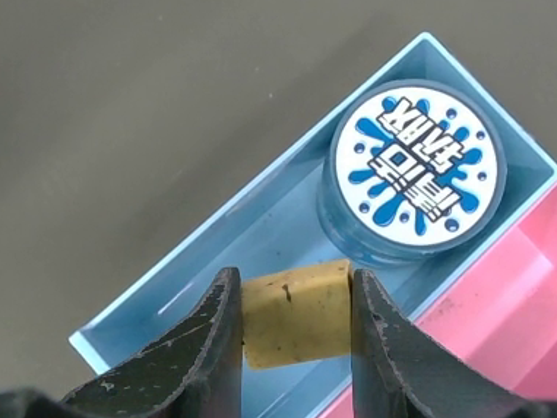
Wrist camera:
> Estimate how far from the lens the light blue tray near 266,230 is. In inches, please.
I'd say 10.5 inches.
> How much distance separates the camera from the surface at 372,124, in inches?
The camera is 8.0 inches from the surface at 372,124.
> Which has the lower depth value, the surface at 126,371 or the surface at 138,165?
Closer: the surface at 126,371
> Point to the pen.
I can't spot any pen.
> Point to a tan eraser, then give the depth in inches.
296,317, 5.6 inches
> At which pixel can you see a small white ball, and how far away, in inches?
I can't see the small white ball here.
